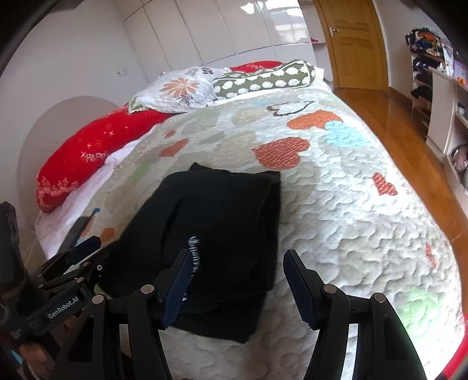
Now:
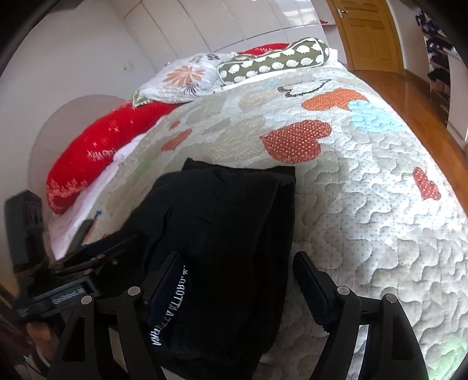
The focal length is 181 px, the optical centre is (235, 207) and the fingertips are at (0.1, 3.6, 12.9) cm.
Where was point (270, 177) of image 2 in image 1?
[265, 176]
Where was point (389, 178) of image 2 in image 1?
[352, 180]
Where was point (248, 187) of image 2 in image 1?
[250, 184]
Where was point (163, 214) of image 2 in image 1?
[173, 207]
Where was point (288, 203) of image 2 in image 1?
[276, 198]
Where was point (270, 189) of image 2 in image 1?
[265, 184]
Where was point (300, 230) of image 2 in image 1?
[284, 215]
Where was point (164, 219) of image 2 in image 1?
[173, 213]
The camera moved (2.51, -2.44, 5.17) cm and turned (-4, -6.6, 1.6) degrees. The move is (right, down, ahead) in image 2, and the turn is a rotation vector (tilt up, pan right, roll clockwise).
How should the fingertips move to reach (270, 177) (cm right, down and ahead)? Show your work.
Same point in image 1: (265, 176)
Lens distortion: small
Corrected for the turn = (265, 176) rotated by (4, 6.6, -1.6) degrees = (286, 161)
Shift in x = 286 - 270 = 16 px
Pixels from centre = 286 - 235 = 51 px
Depth = (focal length * move right - pixels from centre * move ahead) / shift = (181 * 2.51 - 51 * 5.17) / 16 = (454.31 - 263.67) / 16 = 190.64 / 16 = 11.9 cm
Right of the camera = (x - centre x) * depth / focal length = (270 - 235) * 11.9 / 181 = 2.3 cm
Down from the camera = (y - centre y) * depth / focal length = (177 - 207) * 11.9 / 181 = -2.0 cm
From the fingertips = (right, down, depth) - fingertips = (2.3, -2.0, 11.9) - (0.1, 3.6, 12.9) = (2.2, -5.6, -1.0) cm
Between the fingers? no
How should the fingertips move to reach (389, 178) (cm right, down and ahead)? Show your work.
Same point in image 1: (352, 180)
Lens distortion: too large to triangulate
Depth by eye: about 12.1 cm
Right of the camera: about 14.4 cm
Down from the camera: about -2.7 cm
From the fingertips = (right, down, depth) - fingertips = (14.4, -2.7, 12.1) - (0.1, 3.6, 12.9) = (14.3, -6.3, -0.8) cm
Between the fingers? no
